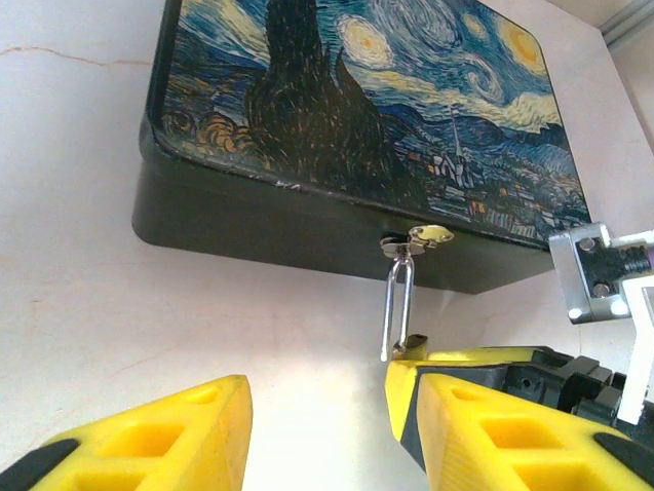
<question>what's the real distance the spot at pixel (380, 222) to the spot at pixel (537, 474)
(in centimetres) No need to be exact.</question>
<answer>~13 cm</answer>
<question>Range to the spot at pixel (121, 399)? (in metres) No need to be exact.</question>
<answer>~0.17 m</answer>
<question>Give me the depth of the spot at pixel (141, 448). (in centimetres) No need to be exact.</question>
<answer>~7 cm</answer>
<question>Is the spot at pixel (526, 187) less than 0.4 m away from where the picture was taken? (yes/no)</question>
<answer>yes</answer>
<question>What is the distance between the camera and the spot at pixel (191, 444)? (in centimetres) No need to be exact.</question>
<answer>~6 cm</answer>
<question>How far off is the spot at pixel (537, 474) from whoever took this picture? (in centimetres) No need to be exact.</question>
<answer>~6 cm</answer>
